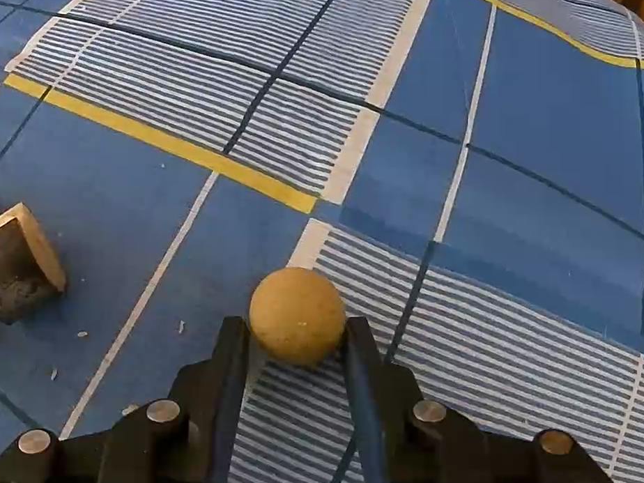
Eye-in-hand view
Query: Setting something down next to the tan ball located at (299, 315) but not between the tan ball and the wood chunk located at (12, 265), which side of the tan ball should it go, right or left?
A. left
B. right
Result: B.
Query: Turning the camera which way, right or left, would fail to move the wood chunk toward the centre of the frame?
A. right
B. left
Result: A.
